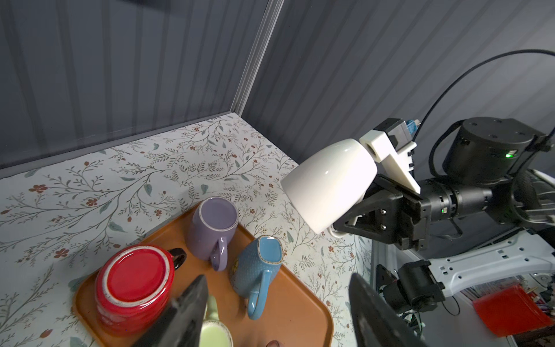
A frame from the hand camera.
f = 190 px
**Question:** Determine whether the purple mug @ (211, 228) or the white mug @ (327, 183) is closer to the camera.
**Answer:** Of the purple mug @ (211, 228) and the white mug @ (327, 183), nearest the camera position is the white mug.

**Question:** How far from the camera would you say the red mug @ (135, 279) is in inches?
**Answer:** Measured from the camera, the red mug @ (135, 279) is 9.5 inches away.

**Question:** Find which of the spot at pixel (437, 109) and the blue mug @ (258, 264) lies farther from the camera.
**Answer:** Between the spot at pixel (437, 109) and the blue mug @ (258, 264), the greater distance from the camera belongs to the spot at pixel (437, 109).

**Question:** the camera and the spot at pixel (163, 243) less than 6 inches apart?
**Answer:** No.

